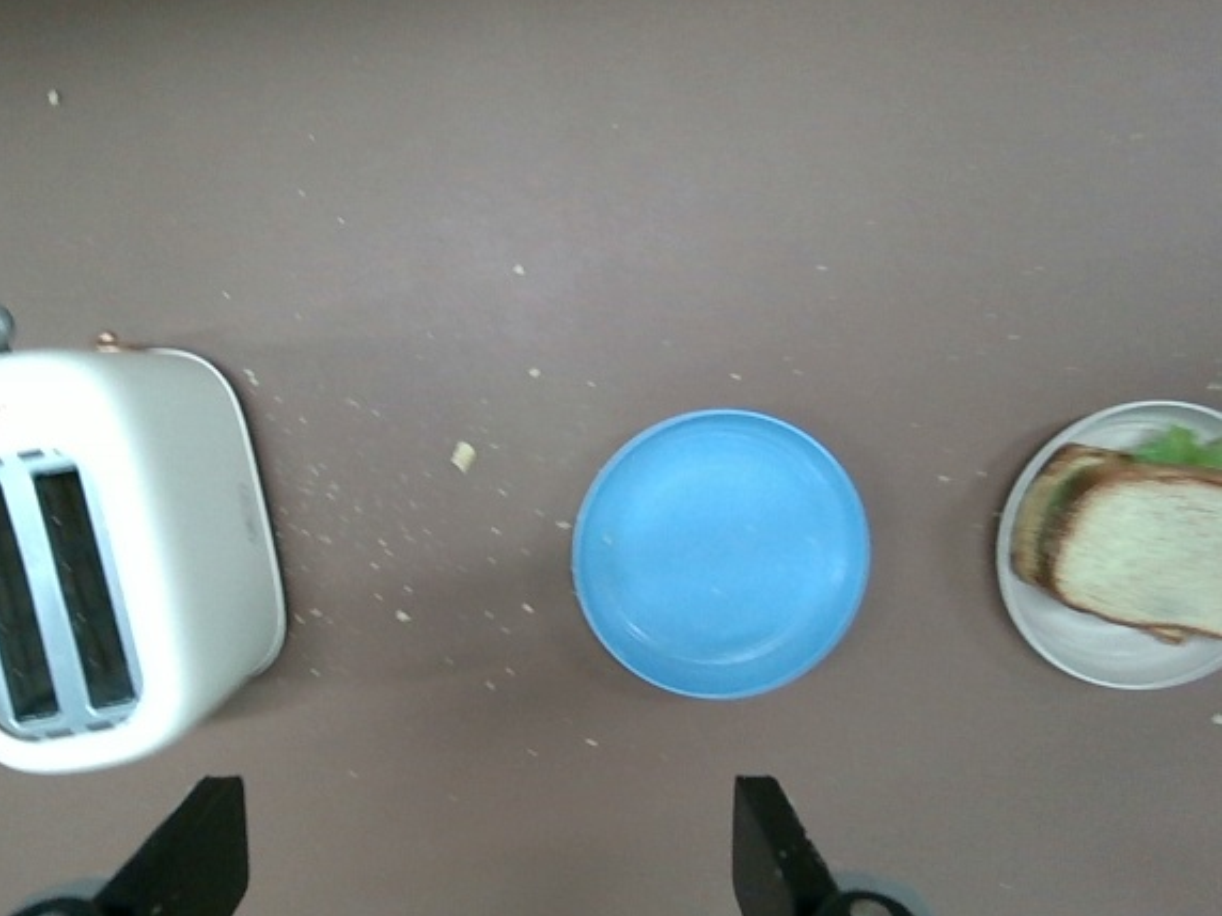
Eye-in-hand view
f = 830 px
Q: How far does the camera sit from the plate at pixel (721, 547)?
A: Roughly 57.7 centimeters from the viewpoint.
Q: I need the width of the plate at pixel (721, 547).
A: 20.0 centimeters
